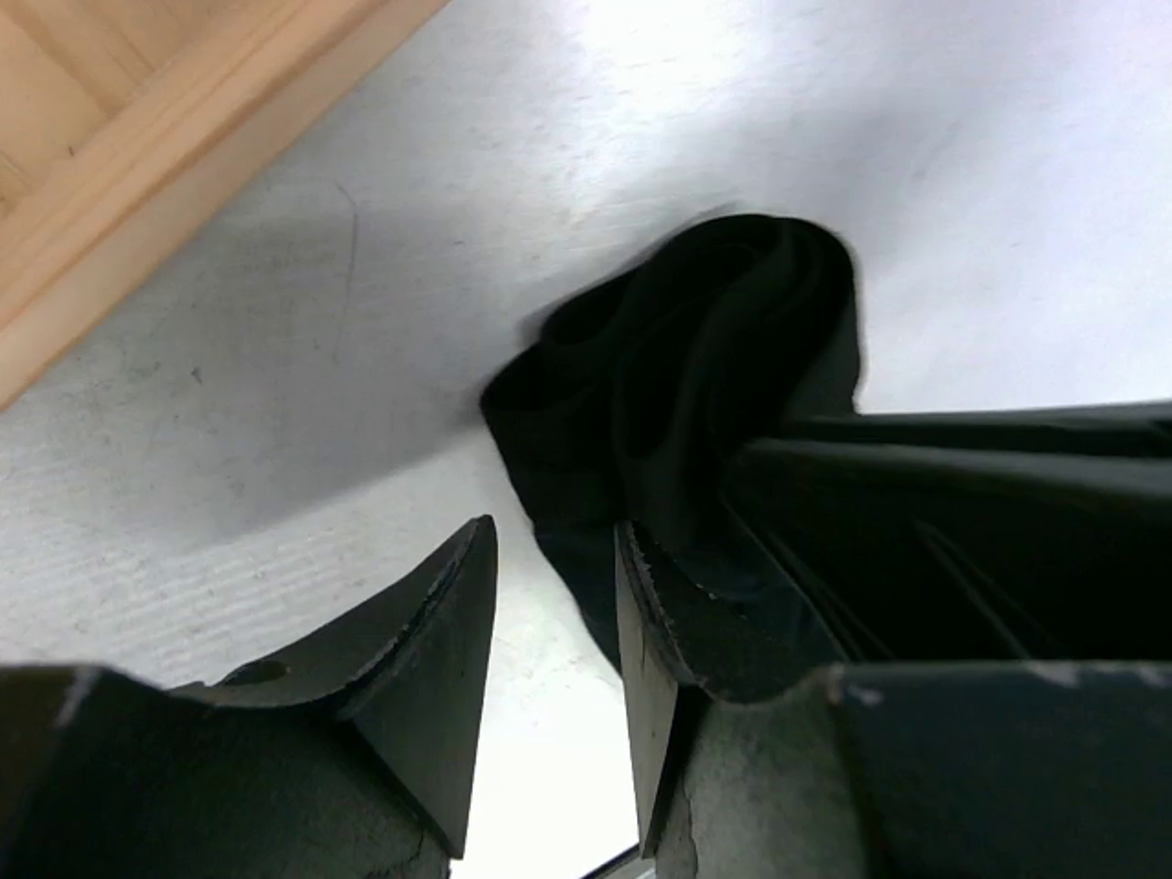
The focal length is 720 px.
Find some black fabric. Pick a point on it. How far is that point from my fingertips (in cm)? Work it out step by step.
Where the fingertips would meet: at (558, 530), depth ≈ 14.9 cm
Black fabric: at (669, 365), depth ≈ 15.6 cm
Forward = object depth - fingertip depth = 15.6 - 14.9 = 0.7 cm
Right of the fingertips ≈ 2.4 cm
Down from the fingertips ≈ -3.5 cm
Total distance = √(forward² + right² + down²) = √(0.7² + 2.4² + (-3.5)²) = 4.3 cm
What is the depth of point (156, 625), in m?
0.15
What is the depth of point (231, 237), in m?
0.12
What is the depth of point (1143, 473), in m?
0.09
